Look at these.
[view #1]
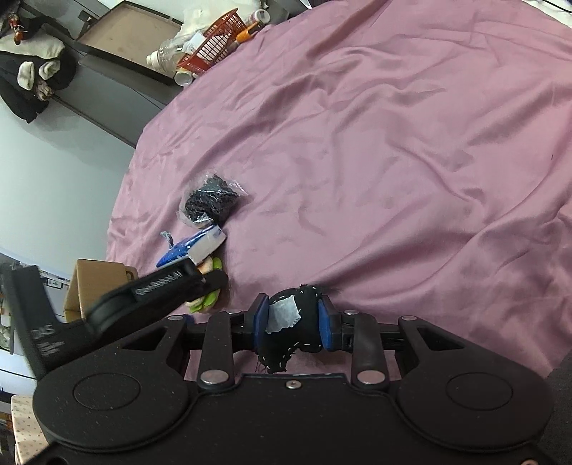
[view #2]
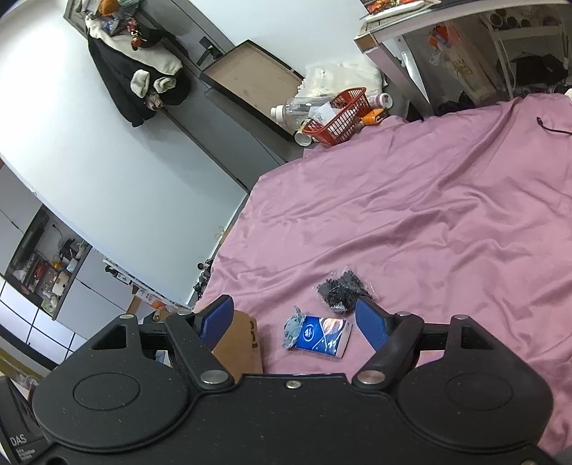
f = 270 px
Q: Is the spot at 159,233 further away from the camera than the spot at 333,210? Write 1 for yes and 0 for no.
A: 1
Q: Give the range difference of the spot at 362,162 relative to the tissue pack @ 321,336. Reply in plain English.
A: Around 21.2 cm deeper.
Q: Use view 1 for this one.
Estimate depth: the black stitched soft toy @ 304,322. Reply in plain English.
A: 12.1 cm.
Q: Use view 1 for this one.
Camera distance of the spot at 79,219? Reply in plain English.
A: Roughly 113.6 cm.
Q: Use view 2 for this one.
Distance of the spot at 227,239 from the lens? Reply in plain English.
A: Roughly 74.9 cm from the viewpoint.
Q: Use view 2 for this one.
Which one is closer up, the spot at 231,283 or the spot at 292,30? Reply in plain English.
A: The spot at 231,283.
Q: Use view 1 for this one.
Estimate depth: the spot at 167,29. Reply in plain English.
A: Looks like 71.0 cm.
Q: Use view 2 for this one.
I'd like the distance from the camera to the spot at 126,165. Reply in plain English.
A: 129.7 cm.
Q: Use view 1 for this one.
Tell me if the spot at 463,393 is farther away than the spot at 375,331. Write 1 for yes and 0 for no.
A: 0
